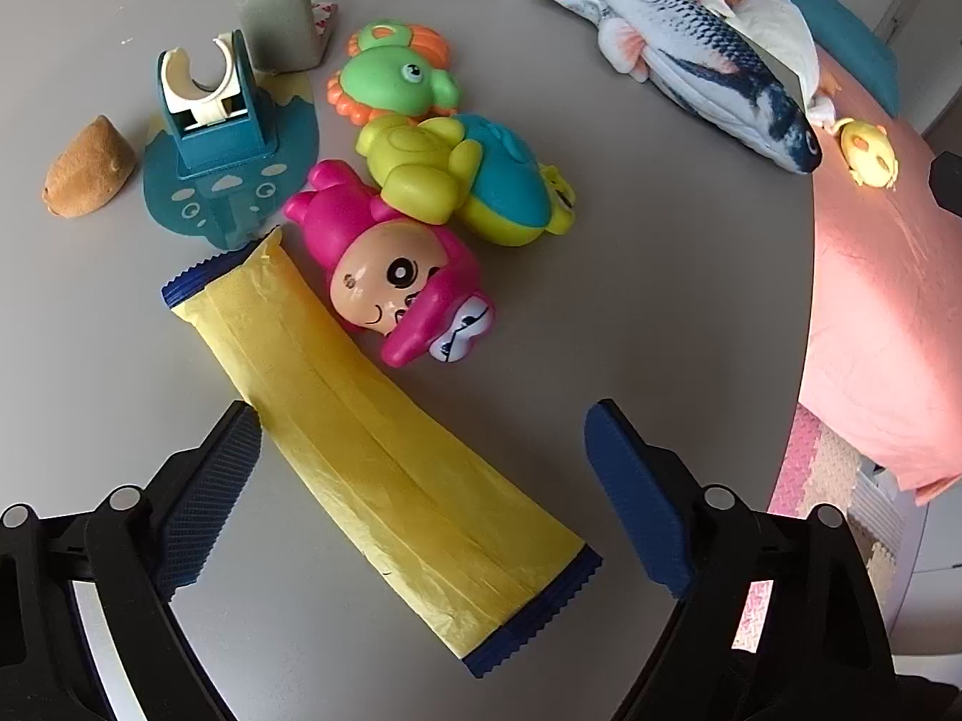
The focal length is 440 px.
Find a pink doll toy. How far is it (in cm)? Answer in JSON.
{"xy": [401, 277], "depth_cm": 10.6}
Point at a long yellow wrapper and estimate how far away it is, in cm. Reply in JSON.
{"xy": [460, 543], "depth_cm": 9.5}
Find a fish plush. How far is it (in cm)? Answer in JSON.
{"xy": [654, 33], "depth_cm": 16.4}
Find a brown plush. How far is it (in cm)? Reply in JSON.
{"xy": [88, 174], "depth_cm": 12.9}
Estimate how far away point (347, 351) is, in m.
0.12
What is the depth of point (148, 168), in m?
0.16
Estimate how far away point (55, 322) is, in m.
0.13
